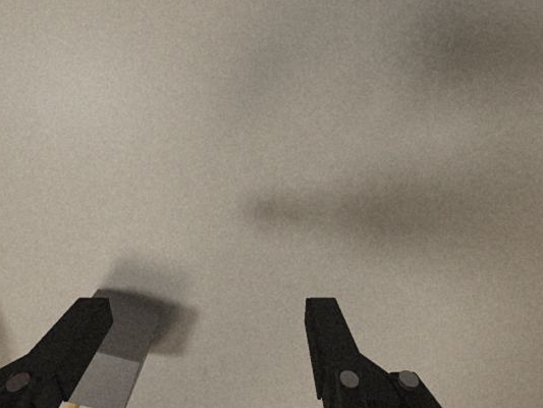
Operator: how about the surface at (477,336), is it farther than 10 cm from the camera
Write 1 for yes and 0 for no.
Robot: 1
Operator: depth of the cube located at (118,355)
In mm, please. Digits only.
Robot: 179
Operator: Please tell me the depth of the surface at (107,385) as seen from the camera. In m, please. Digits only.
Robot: 0.186
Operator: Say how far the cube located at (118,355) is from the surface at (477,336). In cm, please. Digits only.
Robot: 25.4
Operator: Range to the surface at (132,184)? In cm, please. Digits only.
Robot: 18.9
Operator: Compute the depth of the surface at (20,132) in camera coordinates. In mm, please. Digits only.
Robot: 175
